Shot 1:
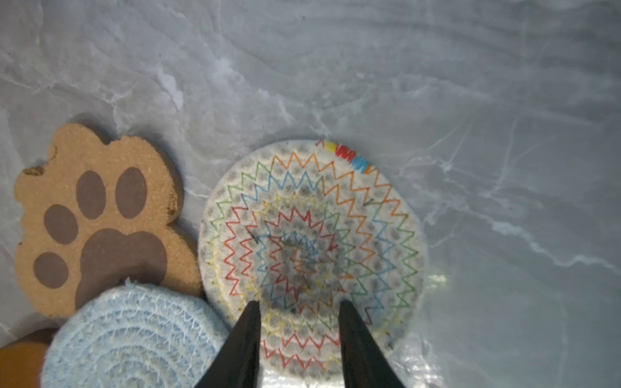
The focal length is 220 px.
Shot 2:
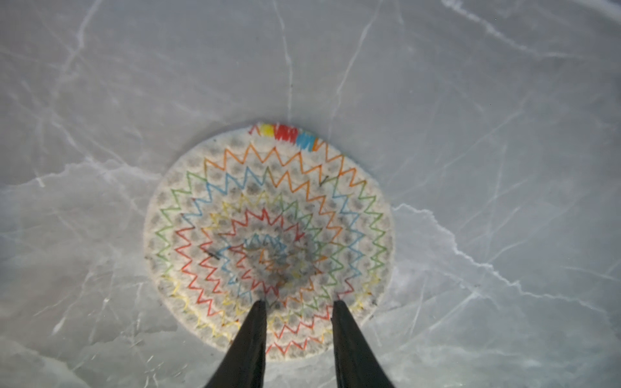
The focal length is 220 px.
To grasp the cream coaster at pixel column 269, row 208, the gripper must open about 4.3 inches.
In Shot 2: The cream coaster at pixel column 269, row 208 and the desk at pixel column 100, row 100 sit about 2.9 inches from each other.
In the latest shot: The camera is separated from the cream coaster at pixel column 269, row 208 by 3.4 inches.
